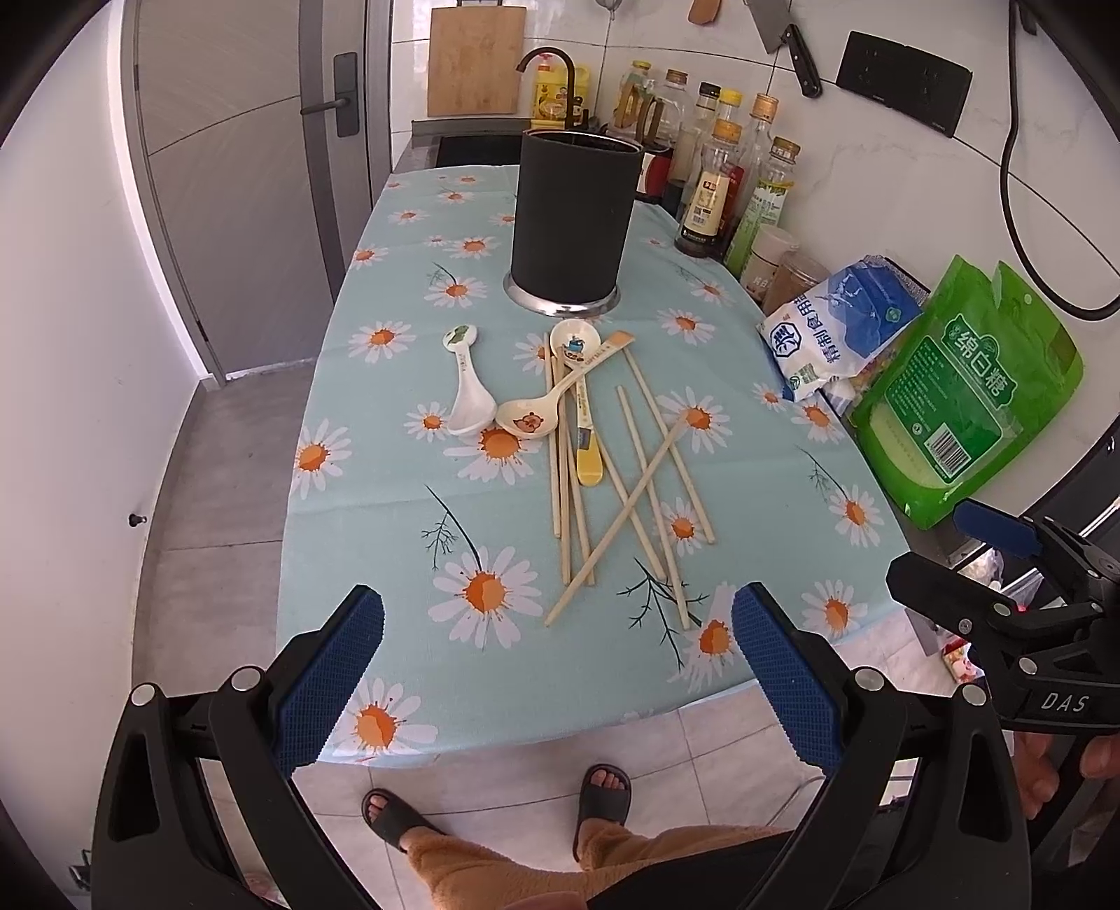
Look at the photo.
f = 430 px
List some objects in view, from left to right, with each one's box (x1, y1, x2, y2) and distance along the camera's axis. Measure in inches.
white spoon: [442, 325, 497, 436]; 12.0 in
spoon with yellow handle: [495, 330, 634, 439]; 12.1 in
spoon with yellow handle: [550, 318, 603, 486]; 14.1 in
black sandal: [573, 764, 631, 862]; 30.9 in
seasoning jar: [675, 119, 742, 258]; 17.6 in
seasoning jar: [724, 136, 801, 277]; 16.2 in
seasoning jar: [740, 225, 799, 304]; 15.8 in
blue white salt bag: [759, 256, 921, 400]; 13.7 in
seasoning jar: [762, 250, 831, 316]; 14.8 in

